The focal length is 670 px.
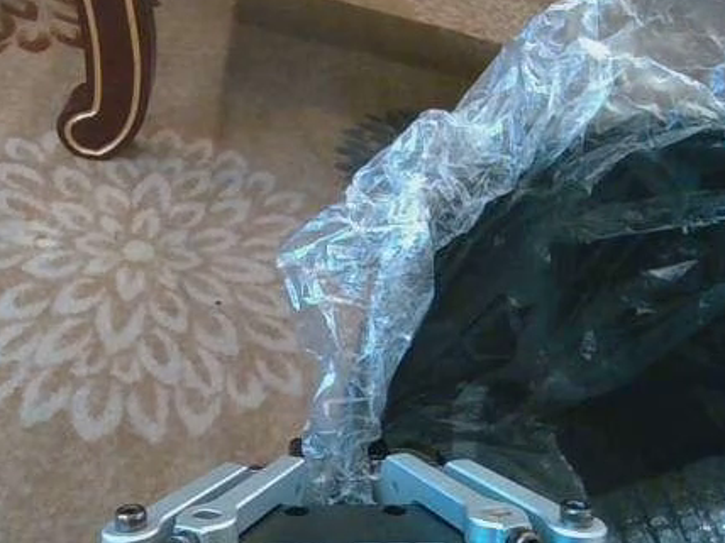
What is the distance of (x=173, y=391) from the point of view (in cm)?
57.0

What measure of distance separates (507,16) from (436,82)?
1.533ft

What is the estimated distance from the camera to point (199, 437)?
548 millimetres

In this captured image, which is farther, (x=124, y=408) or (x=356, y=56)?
(x=356, y=56)

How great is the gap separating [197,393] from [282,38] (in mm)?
738

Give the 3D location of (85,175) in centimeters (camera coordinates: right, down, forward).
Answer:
(-31.3, -11.0, 73.2)

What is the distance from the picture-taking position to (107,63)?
68.4 centimetres

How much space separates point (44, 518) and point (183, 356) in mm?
187

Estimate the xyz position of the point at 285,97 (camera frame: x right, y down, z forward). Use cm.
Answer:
(-11.5, -25.6, 98.5)

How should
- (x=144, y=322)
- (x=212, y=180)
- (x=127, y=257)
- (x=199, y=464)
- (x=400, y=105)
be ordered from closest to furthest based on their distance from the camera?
(x=199, y=464)
(x=144, y=322)
(x=127, y=257)
(x=212, y=180)
(x=400, y=105)

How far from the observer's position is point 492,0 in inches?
62.01

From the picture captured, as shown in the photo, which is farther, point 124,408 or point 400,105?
point 400,105

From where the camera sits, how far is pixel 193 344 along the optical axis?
61.3cm

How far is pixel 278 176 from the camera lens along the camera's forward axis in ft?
2.763

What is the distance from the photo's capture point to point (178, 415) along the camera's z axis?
555 millimetres

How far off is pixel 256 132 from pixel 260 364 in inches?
15.36

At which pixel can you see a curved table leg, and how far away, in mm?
[97, 32], 660 mm

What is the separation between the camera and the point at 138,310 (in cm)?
62.0
